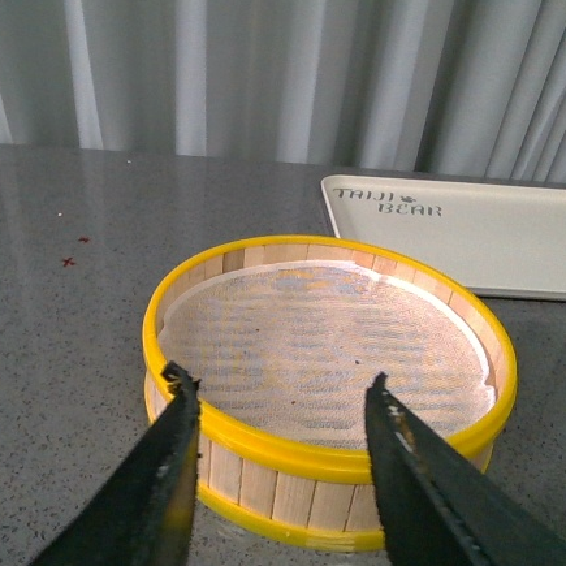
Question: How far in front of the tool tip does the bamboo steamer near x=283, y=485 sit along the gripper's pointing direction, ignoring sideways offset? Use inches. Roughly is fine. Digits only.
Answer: 3

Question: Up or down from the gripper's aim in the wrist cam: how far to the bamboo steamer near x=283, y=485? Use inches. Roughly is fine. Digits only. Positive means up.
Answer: -5

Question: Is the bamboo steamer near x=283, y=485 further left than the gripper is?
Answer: Nope

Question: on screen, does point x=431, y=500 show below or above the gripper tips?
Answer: Below

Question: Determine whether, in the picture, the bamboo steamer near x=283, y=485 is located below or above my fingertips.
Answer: Below

